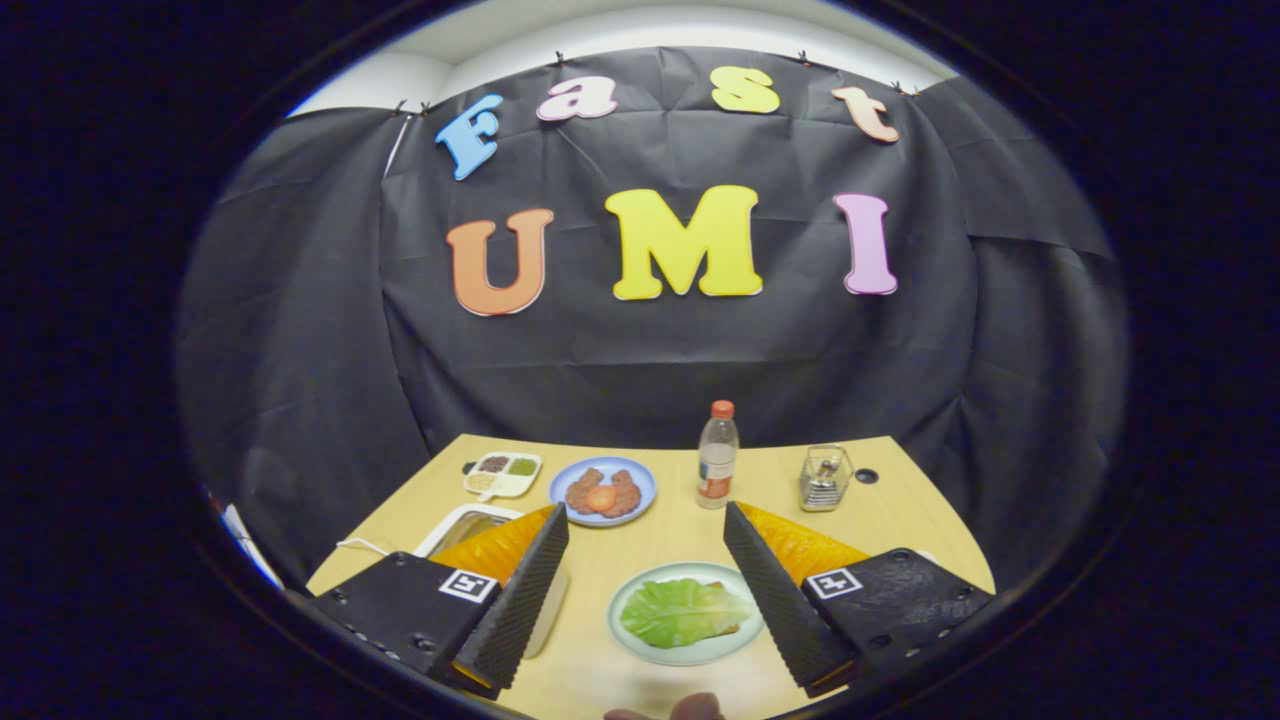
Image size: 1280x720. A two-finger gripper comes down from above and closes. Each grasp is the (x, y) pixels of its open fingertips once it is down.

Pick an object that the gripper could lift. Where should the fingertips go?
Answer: [[699, 423], [747, 419]]

